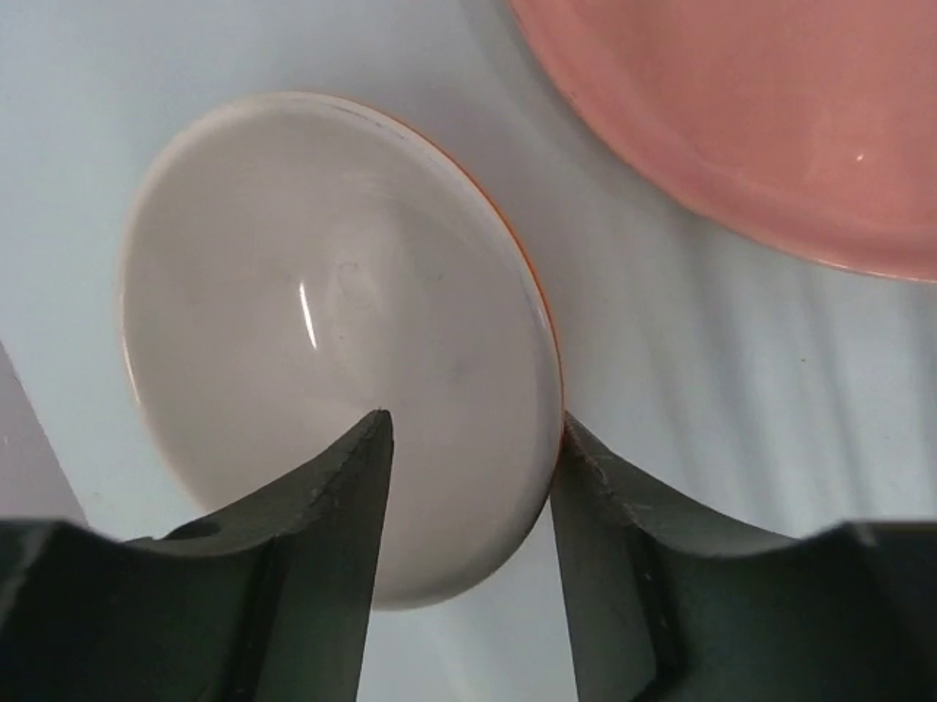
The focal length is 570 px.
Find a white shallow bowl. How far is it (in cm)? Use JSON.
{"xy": [319, 277], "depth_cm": 16.0}
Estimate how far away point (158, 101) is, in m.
0.187
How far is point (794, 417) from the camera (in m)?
0.138
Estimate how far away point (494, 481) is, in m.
0.137
